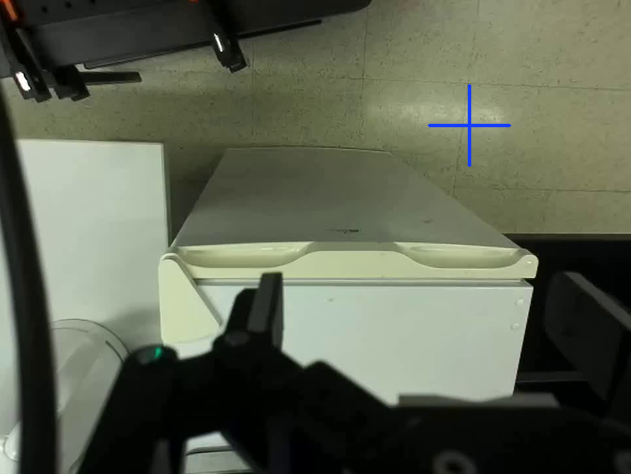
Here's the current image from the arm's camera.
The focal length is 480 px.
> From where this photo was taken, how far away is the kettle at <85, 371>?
64.2 centimetres
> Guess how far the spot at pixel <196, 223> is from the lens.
69.2 centimetres
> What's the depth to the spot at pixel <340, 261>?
59.7 centimetres
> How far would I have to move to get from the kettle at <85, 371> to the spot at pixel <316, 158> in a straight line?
74.2 centimetres
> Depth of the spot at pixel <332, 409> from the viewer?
8.5 centimetres
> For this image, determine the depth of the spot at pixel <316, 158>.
120.6 centimetres
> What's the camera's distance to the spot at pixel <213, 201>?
81.0 centimetres
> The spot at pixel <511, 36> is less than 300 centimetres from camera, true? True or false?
True
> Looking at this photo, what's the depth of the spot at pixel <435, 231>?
66.1 centimetres
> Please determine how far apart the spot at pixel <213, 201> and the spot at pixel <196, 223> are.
12.4 centimetres
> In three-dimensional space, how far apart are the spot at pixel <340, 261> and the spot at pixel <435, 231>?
15.3 centimetres
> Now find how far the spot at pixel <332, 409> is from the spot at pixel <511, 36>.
145.3 centimetres
